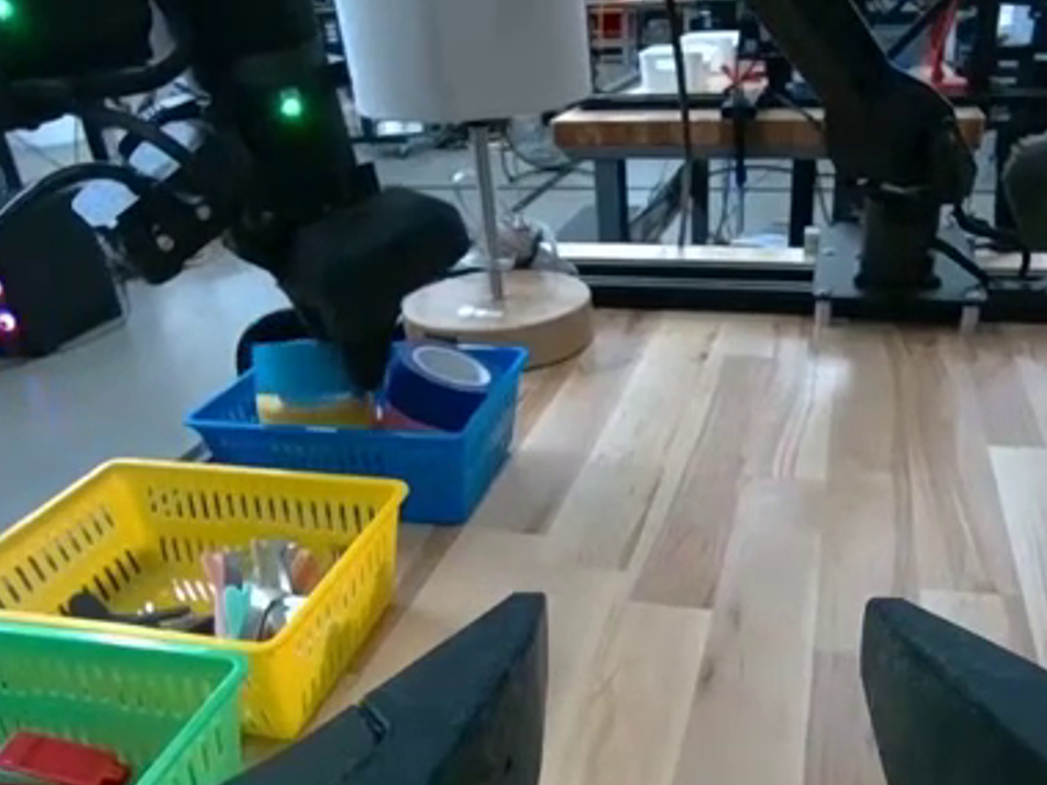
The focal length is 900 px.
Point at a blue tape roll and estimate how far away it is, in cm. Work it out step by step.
Location: (436, 384)
Endpoints: (392, 363), (478, 406)
Span in the image = √((478 - 392)² + (406 - 363)²) = 96 px
True span ≈ 4.8 cm
Distance = focal length · true span / span in the image = 900 · 4.8 / 96 = 45.0 cm
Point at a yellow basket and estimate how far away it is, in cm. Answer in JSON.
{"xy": [117, 535], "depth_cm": 41.0}
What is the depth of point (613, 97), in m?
1.721
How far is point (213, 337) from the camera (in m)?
2.998
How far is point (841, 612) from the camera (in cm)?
38.8
